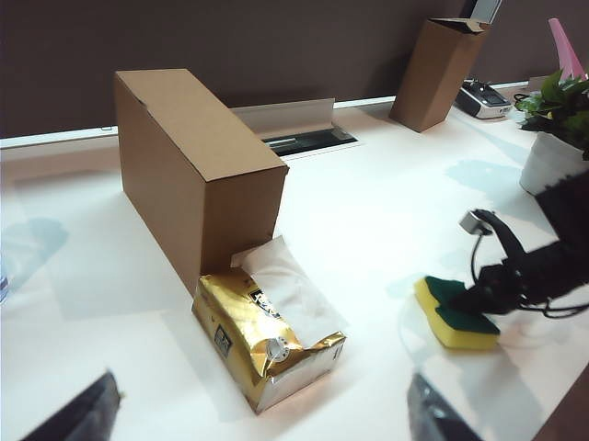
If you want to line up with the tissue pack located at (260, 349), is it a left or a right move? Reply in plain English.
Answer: Horizontally, the tissue pack located at (260, 349) is offset from the gripper to the left.
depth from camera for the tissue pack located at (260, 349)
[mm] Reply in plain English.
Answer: The picture puts the tissue pack located at (260, 349) at a depth of 379 mm.
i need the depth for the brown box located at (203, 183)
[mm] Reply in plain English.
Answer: The distance from the camera to the brown box located at (203, 183) is 369 mm.
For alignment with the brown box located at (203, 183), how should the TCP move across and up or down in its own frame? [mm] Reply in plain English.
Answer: The alignment correction needed for the brown box located at (203, 183) in the gripper frame is 81 mm to the left and 70 mm down.
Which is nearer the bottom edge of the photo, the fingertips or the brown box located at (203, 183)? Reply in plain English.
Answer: The fingertips are nearer the bottom of the photo than the brown box located at (203, 183).
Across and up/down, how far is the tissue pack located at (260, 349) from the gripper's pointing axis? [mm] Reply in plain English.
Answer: The alignment correction needed for the tissue pack located at (260, 349) in the gripper frame is 30 mm to the left and 206 mm down.
